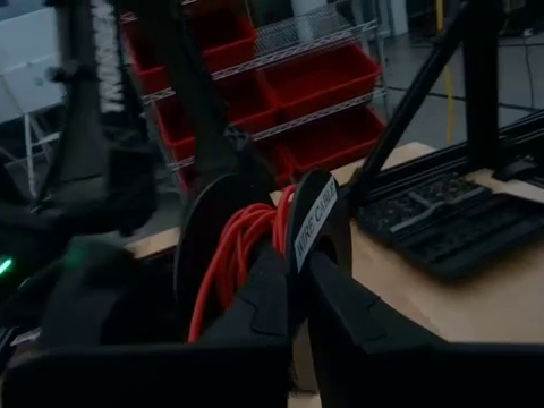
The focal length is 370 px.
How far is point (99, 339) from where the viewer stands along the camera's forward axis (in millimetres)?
172

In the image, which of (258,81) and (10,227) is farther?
(258,81)

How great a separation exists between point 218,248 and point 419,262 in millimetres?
326

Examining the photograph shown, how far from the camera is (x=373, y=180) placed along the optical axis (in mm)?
533

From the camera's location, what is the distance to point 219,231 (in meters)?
0.128

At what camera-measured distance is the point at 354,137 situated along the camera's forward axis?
6.748ft

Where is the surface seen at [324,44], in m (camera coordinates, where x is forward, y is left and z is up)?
(2.067, -0.296, 0.896)

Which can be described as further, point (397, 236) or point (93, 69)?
point (397, 236)

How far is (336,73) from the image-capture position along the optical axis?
7.165 feet

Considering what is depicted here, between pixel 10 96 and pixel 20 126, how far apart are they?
385mm

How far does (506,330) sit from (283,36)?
6.805ft

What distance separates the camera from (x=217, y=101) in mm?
436

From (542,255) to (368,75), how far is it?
1.811m

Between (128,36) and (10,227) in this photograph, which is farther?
(128,36)

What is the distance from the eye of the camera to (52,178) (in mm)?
284

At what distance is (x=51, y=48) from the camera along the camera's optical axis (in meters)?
4.051

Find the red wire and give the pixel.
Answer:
[239,252]

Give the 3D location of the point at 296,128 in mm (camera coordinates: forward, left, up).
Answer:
(2070, -136, 423)

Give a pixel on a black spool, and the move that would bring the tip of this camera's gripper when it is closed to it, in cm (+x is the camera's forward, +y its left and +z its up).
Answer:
[206,236], offset (1.4, 3.1, 0.9)
